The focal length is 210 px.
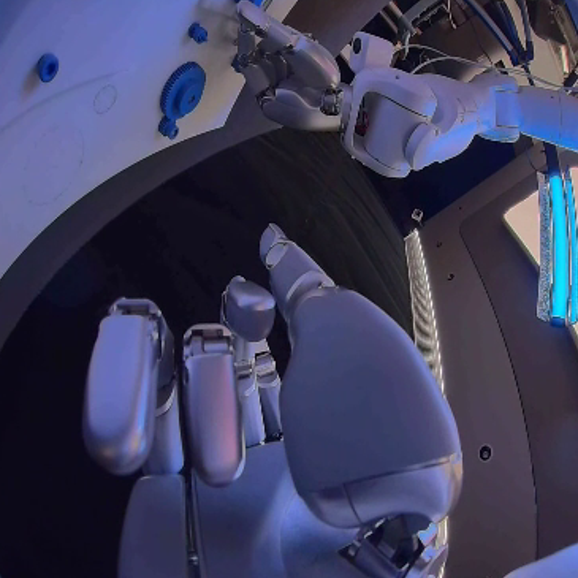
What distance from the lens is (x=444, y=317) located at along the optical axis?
1578mm

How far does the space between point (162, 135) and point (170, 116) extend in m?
0.039

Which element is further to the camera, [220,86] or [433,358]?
[433,358]

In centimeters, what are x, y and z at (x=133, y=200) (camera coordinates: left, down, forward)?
(24.4, -11.7, 27.9)

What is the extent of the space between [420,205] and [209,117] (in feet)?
9.437

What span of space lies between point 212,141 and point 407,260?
8.342 ft

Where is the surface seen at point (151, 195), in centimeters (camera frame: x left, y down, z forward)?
(23.7, -13.3, 31.5)

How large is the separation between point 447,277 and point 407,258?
0.642 metres

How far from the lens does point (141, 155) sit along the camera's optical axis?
0.737 feet

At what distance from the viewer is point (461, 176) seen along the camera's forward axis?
6.945 ft

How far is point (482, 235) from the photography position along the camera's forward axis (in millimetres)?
1664

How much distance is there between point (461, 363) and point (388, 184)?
190.4cm

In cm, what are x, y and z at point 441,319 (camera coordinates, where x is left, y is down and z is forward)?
(-135.0, 18.9, 159.3)

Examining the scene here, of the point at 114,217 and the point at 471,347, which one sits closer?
the point at 114,217

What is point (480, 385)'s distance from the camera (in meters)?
1.023

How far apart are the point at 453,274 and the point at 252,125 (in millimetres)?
2132

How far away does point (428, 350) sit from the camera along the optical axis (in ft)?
4.917

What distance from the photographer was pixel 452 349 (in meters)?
1.358

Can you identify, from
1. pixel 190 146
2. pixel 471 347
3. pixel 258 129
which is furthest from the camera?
pixel 471 347

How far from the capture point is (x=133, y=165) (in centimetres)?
23.3

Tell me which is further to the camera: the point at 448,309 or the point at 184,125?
the point at 448,309

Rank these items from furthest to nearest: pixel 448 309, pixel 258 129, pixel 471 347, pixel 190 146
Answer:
pixel 448 309 > pixel 471 347 > pixel 258 129 > pixel 190 146

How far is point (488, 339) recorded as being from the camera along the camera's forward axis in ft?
3.745
